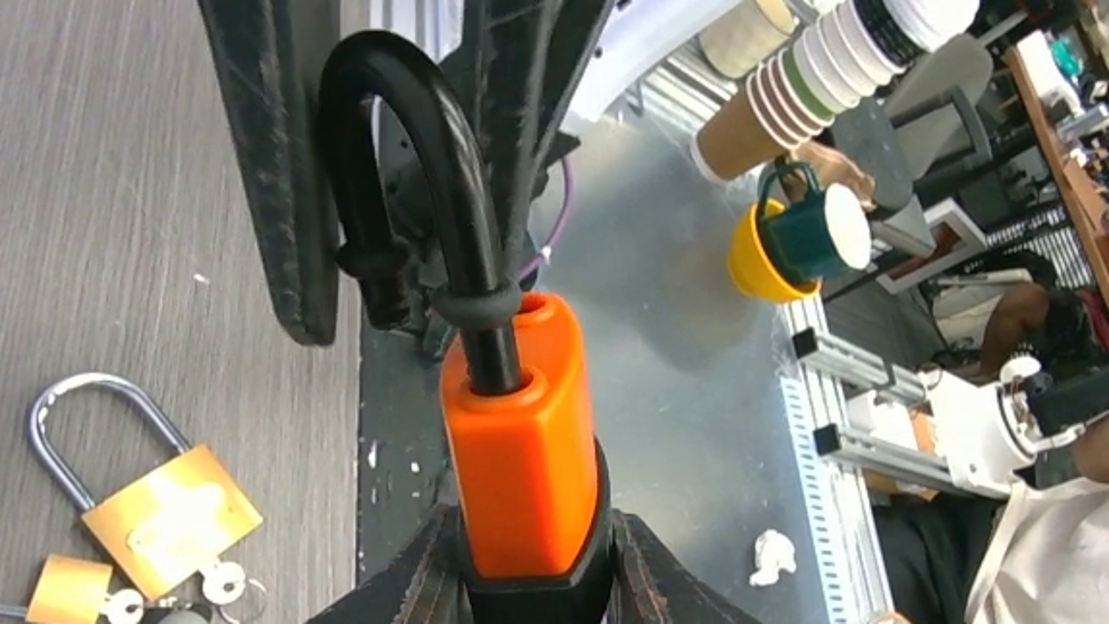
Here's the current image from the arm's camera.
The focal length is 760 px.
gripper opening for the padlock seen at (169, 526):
60 millimetres
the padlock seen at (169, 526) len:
114 millimetres
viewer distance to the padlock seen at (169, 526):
352 millimetres
